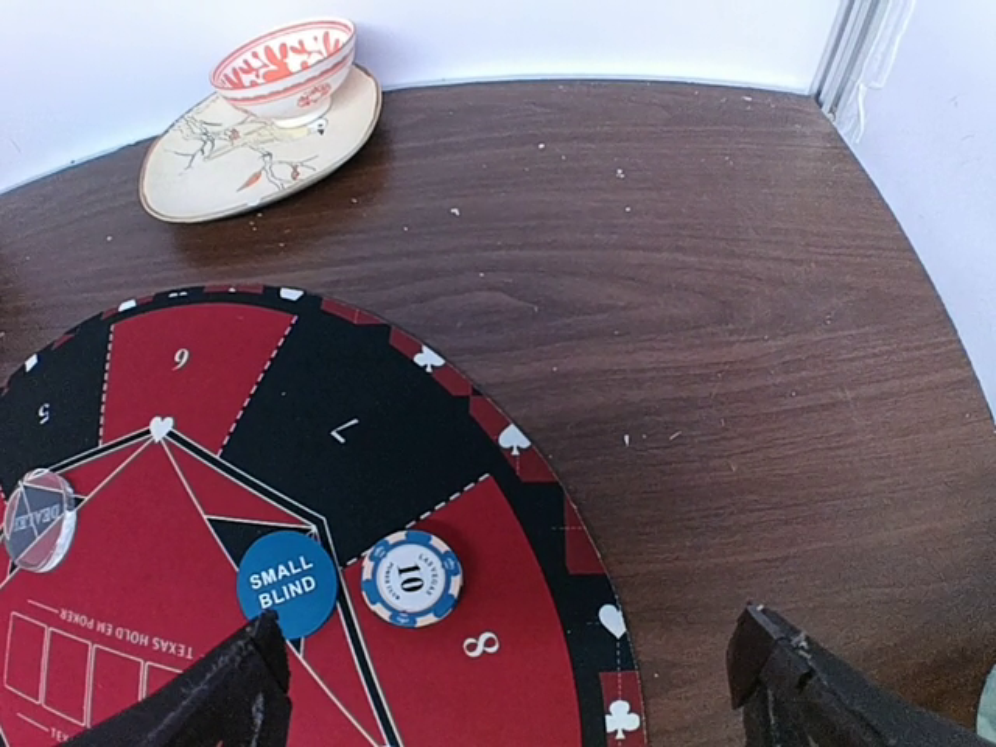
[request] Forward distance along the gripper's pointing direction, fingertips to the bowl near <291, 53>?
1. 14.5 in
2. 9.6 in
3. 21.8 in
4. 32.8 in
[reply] 1
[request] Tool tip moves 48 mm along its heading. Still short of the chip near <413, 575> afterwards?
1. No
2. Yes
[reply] 2
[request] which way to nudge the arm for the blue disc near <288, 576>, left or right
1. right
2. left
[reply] 2
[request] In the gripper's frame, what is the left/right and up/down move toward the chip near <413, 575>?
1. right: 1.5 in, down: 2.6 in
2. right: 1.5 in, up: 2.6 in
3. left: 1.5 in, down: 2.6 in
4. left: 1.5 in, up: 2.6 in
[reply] 3
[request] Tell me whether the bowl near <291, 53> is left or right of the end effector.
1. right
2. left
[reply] 2
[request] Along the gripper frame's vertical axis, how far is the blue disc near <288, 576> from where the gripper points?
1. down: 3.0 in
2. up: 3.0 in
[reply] 1
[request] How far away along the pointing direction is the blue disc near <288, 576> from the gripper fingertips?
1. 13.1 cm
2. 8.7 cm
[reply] 2
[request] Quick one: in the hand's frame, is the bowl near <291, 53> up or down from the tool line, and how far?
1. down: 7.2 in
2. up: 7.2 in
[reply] 2
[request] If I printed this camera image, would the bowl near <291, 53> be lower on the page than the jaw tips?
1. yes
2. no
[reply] 2
